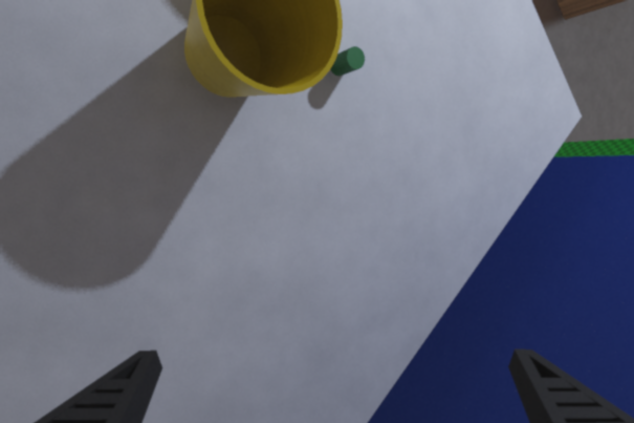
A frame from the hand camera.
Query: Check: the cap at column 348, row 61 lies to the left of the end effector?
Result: Nope
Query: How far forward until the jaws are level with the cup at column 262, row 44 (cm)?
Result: 26.2
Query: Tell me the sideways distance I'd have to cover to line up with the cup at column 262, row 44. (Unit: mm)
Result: left: 52
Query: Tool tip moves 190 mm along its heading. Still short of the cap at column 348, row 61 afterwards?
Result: Yep
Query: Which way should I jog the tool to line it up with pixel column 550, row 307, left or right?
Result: right
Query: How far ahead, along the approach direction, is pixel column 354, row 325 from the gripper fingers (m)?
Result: 0.217
